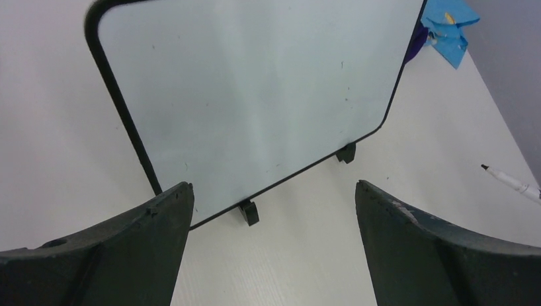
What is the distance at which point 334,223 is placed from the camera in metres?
0.36

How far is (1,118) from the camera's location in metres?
0.27

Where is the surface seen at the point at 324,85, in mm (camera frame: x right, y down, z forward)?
(50, -63, 265)

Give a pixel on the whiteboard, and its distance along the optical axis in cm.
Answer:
(256, 78), 21.5 cm

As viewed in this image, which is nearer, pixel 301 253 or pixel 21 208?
pixel 21 208

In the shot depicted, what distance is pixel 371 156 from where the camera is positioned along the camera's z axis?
16.15 inches

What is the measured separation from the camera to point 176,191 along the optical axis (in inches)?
5.00

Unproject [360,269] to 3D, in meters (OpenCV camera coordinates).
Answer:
(0.113, 0.147, 0.354)

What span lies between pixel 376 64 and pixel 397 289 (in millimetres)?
251

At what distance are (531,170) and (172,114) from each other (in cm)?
67.8

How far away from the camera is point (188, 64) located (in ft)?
0.58

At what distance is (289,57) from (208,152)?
0.10m

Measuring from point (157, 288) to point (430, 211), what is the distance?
1.396ft

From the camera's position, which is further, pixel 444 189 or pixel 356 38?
pixel 444 189

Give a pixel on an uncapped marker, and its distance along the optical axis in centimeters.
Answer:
[518,184], 22.2 centimeters

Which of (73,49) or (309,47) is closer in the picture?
(309,47)

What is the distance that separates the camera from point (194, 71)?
0.18 m

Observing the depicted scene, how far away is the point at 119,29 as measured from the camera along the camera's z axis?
14.6cm

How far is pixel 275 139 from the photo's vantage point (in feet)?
0.89
